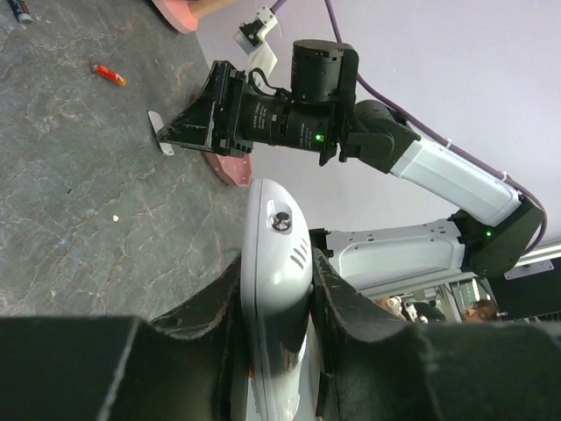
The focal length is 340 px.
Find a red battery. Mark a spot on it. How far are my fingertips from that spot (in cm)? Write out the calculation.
Where the fingertips would meet: pixel (280, 256), depth ≈ 14.9 cm
Red battery: pixel (98, 69), depth ≈ 36.1 cm
Ahead = object depth - fingertip depth = 36.1 - 14.9 = 21.2 cm
Right of the fingertips ≈ -19.6 cm
Down from the fingertips ≈ -16.9 cm
Straight-line distance = √(ahead² + right² + down²) = √(21.2² + (-19.6)² + (-16.9)²) = 33.5 cm
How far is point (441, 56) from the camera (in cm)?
69.7
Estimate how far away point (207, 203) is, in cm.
53.0
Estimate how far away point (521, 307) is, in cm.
90.0
